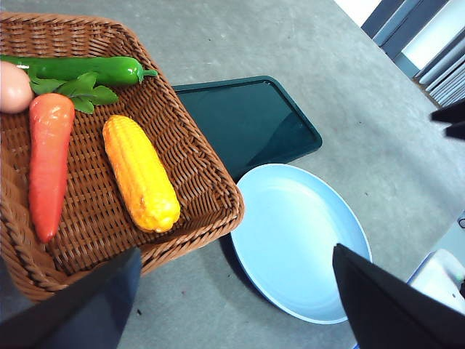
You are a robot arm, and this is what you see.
> Which is nearer to the fingertips of the gripper, the carrot at pixel (52, 109) or the long green pepper at pixel (115, 70)?
the carrot
> How far to the left or right of where the gripper is pointing is the basket at pixel (97, 229)? Report lengths in inches.
5.1 inches to the left
> Side offset from my fingertips to the corn at pixel (146, 188)? Report lengths in inches.
3.3 inches to the left
> how far ahead along the gripper direction is the basket at pixel (97, 229)
Report lengths in inches.
6.3 inches
> If the hand keeps moving straight where it points, how far until the fingertips are level with the corn at pixel (146, 188)? Report lengths in inches.
6.6 inches
